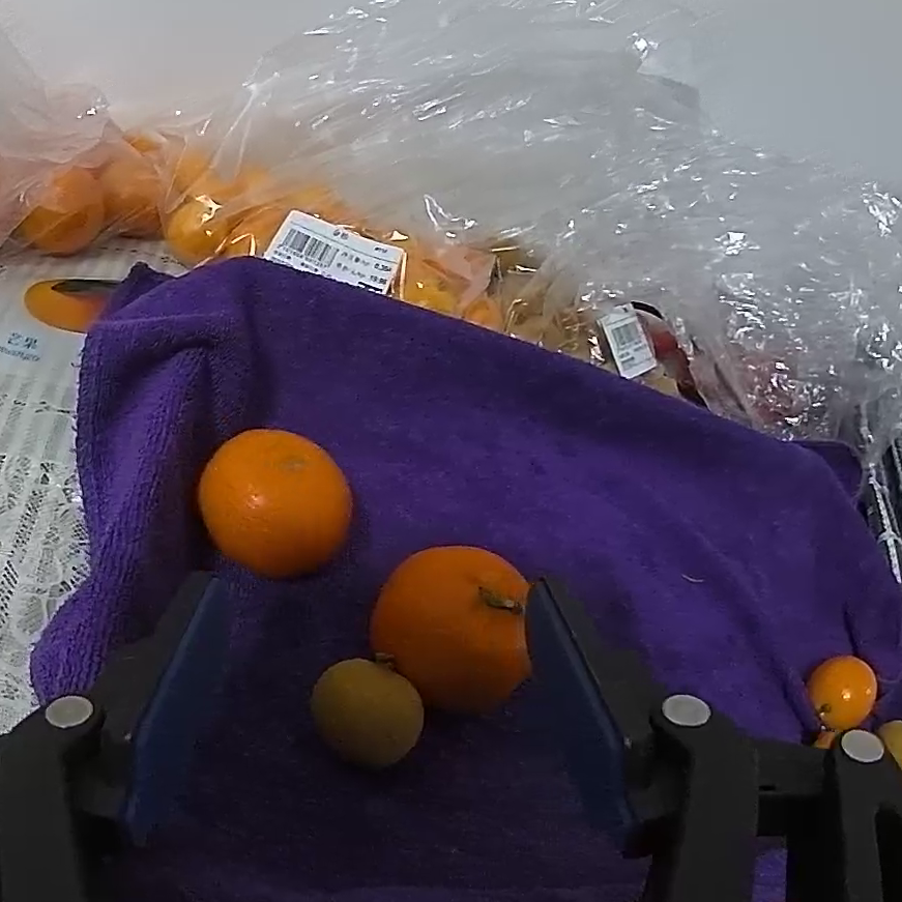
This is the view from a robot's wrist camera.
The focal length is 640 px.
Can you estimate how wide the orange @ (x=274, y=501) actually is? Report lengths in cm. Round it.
about 4cm
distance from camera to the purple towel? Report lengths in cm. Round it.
about 25cm
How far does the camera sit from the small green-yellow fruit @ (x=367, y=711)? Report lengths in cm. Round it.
about 13cm
